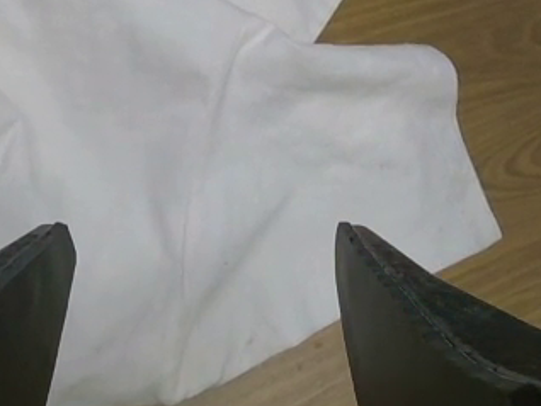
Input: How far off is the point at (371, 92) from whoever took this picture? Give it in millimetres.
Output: 335mm
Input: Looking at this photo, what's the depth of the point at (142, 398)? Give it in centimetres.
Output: 26.1cm
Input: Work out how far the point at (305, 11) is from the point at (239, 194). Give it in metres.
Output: 0.102m
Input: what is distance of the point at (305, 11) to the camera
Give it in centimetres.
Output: 32.9cm
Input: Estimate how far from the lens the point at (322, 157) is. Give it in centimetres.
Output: 32.0cm
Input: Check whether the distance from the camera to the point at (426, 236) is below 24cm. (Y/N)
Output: N
